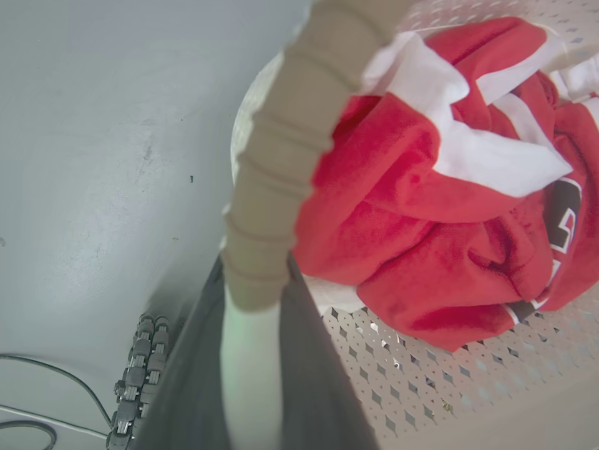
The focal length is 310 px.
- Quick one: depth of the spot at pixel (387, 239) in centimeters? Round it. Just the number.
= 19
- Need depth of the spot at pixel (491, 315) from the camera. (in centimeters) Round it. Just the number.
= 22
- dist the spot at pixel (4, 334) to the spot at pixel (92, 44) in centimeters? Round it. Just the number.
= 43
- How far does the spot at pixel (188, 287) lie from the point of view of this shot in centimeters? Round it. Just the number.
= 46
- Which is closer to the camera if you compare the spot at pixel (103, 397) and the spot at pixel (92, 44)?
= spot at pixel (92, 44)
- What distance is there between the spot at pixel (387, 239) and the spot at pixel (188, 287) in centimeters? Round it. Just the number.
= 36
